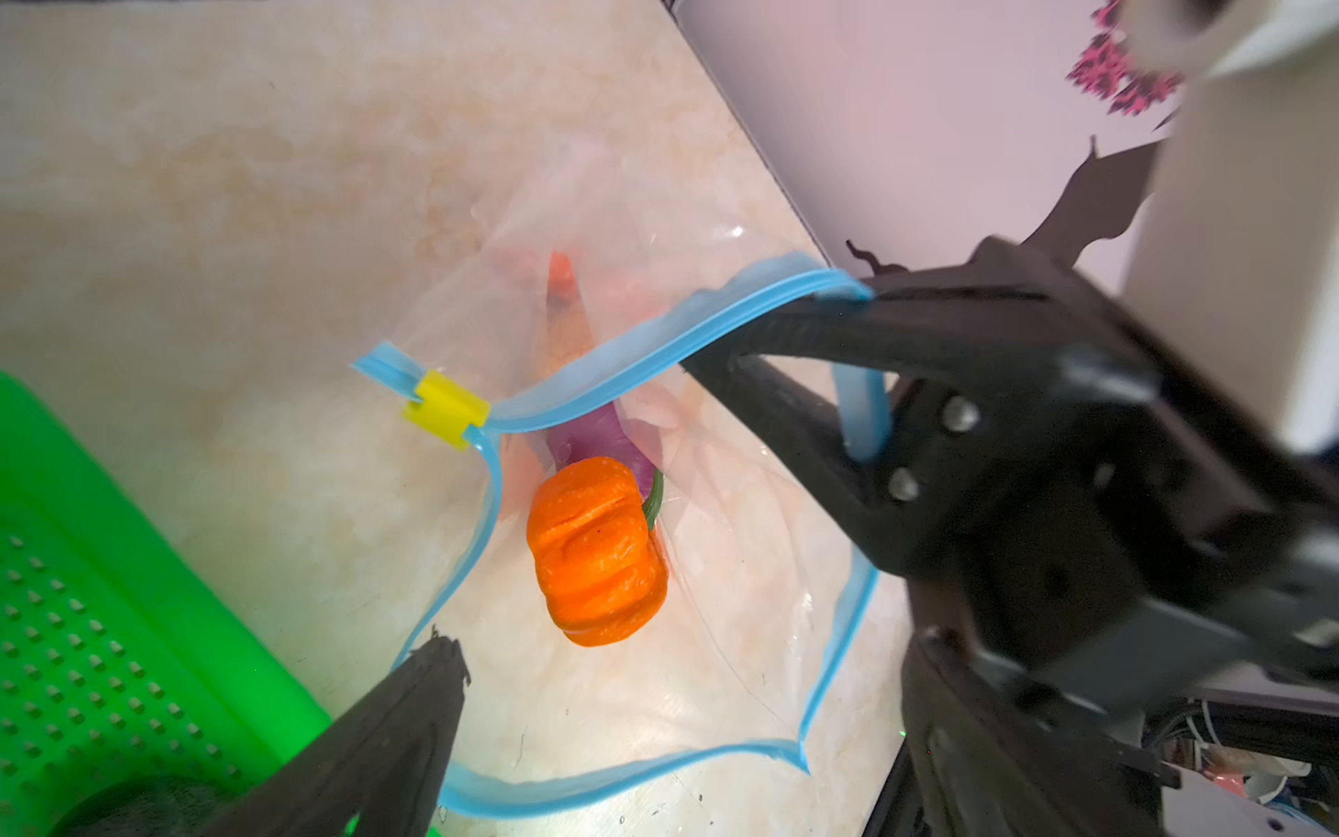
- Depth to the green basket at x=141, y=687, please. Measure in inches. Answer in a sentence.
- Seen from the camera, the green basket at x=141, y=687 lies at a depth of 8.1in.
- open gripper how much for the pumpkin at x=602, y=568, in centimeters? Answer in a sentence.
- The true width of the pumpkin at x=602, y=568 is 5.0cm.
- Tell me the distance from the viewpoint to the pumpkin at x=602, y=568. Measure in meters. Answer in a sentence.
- The pumpkin at x=602, y=568 sits 0.189m from the camera.
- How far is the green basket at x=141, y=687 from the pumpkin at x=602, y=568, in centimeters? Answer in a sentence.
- The real-world distance between the green basket at x=141, y=687 and the pumpkin at x=602, y=568 is approximately 21.1cm.
